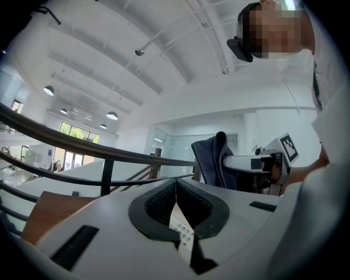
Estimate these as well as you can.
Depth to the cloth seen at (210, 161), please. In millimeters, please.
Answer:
144 mm.
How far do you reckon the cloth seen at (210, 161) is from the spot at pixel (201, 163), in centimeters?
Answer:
1.9 cm.
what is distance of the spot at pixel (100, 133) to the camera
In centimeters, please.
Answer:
505.8 cm.
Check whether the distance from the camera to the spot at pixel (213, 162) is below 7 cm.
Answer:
No.
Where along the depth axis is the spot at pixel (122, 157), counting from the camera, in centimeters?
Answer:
51.5 cm.
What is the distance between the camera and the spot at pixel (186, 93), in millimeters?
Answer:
2895 mm.
